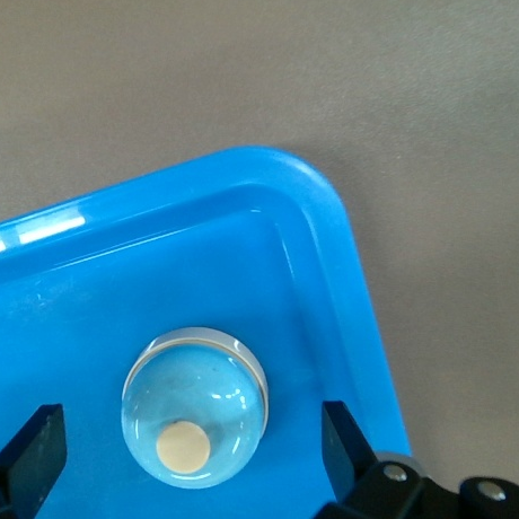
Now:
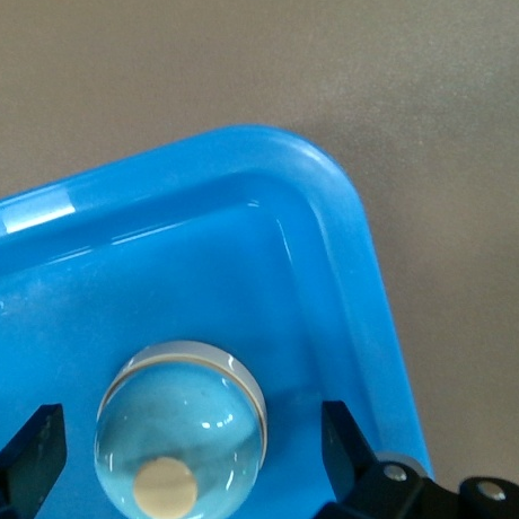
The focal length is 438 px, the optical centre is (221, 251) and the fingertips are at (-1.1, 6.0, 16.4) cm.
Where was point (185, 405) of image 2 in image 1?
[198, 380]
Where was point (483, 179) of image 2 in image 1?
[452, 188]
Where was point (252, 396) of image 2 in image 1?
[254, 372]
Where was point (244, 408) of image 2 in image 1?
[248, 383]
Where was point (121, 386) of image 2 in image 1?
[143, 365]
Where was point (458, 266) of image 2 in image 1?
[431, 262]
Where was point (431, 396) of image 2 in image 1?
[408, 375]
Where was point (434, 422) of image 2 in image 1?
[411, 397]
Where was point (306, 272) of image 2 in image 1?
[301, 269]
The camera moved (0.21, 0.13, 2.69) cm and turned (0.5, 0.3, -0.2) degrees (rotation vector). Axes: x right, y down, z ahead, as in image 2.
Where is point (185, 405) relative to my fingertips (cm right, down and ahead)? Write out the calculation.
In image 1: (198, 380)
Lens distortion: small
Without the rotation = (198, 380) rotated by (-0.5, -0.3, 0.2) degrees = (195, 384)
Parallax in y = 384 - 405 = -21 px
Pixels from centre = 384 - 251 = 133 px
Depth = (focal length * move down - pixels from centre * move ahead) / parallax = (438 * 0.13 - 133 * 2.69) / (-21) = (56.94 - 357.77) / (-21) = -300.83 / (-21) = 14.3 cm
Right of the camera = (x - centre x) * depth / focal length = (185 - 221) * 14.3 / 438 = -1.2 cm
Down from the camera = (y - centre y) * depth / focal length = (405 - 251) * 14.3 / 438 = 5.0 cm
From the fingertips = (right, down, depth) - fingertips = (-1.2, 5.0, 14.3) - (-1.1, 6.0, 16.4) = (-0.1, -1.0, -2.1) cm
Between the fingers? maybe
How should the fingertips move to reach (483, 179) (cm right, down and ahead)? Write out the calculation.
In image 1: (452, 188)
Lens distortion: small
Without the rotation = (452, 188) rotated by (-0.5, -0.3, 0.2) degrees = (449, 193)
Parallax in x = 449 - 483 = -34 px
Pixels from centre = 449 - 221 = 228 px
Depth = (focal length * move right - pixels from centre * move ahead) / parallax = (438 * 0.21 - 228 * 2.69) / (-34) = (91.98 - 613.32) / (-34) = -521.34 / (-34) = 15.3 cm
Right of the camera = (x - centre x) * depth / focal length = (483 - 221) * 15.3 / 438 = 9.2 cm
Down from the camera = (y - centre y) * depth / focal length = (179 - 251) * 15.3 / 438 = -2.5 cm
From the fingertips = (right, down, depth) - fingertips = (9.2, -2.5, 15.3) - (-1.1, 6.0, 16.4) = (10.3, -8.5, -1.1) cm
Between the fingers? no
